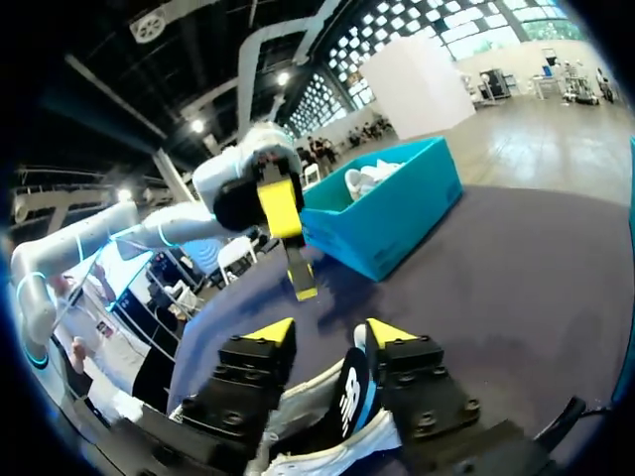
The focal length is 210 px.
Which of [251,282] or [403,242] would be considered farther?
[251,282]

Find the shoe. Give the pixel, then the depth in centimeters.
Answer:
(348, 397), 12.3 centimeters

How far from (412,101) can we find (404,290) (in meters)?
6.020

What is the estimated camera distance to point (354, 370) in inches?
5.05

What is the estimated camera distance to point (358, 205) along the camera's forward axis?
28.9 cm

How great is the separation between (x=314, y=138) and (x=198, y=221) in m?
7.179

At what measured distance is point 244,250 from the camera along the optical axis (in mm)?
1705

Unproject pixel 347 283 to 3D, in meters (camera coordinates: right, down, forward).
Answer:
(0.031, 0.074, 0.388)

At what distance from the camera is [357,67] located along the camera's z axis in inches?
192.49

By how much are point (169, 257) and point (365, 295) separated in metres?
5.115

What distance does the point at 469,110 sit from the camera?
13.594ft

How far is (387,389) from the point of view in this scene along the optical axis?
2.50 inches

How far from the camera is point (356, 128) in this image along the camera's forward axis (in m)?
6.374

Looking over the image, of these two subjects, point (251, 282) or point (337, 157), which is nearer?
point (251, 282)

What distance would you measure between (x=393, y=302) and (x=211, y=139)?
25.659 feet

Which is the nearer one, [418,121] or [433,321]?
[433,321]

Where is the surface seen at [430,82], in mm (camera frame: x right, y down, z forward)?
(2501, -4088, 3671)

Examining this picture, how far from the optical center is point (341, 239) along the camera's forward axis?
1.129 ft
